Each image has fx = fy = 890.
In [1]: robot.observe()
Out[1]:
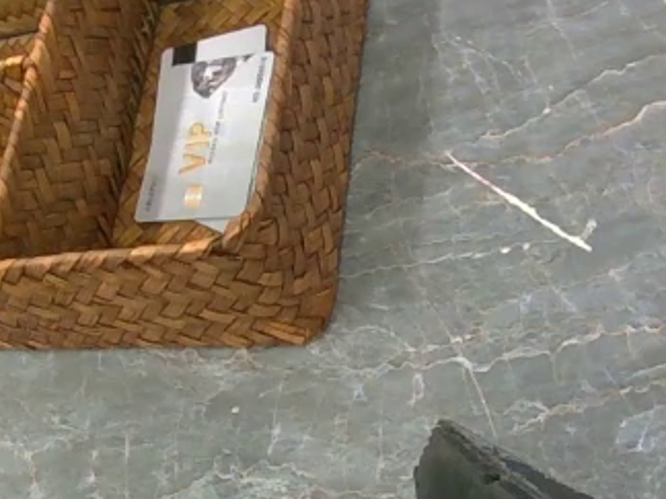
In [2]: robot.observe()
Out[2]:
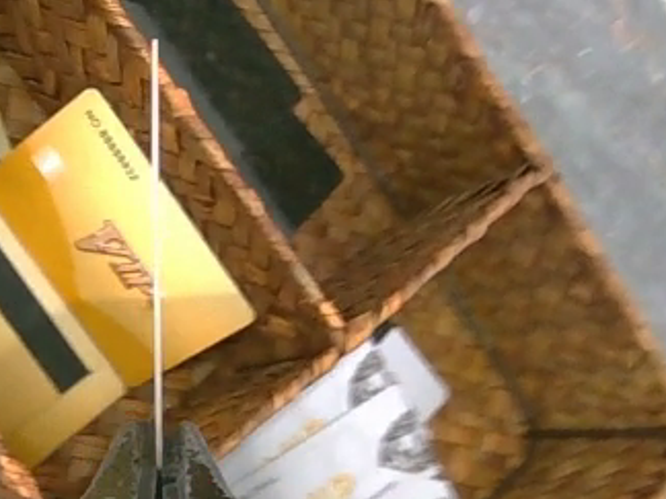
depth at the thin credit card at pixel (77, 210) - 0.27 m
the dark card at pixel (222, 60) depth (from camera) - 0.33 m
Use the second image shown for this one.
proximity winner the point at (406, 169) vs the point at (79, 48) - The point at (79, 48)
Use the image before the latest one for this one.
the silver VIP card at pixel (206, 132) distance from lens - 0.40 m
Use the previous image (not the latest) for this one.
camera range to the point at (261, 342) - 0.34 m
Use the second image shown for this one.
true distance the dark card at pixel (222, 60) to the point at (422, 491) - 0.18 m
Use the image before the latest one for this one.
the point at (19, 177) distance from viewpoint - 0.33 m
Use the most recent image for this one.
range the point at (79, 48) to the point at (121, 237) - 0.06 m
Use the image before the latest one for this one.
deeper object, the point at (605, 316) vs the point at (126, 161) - The point at (126, 161)
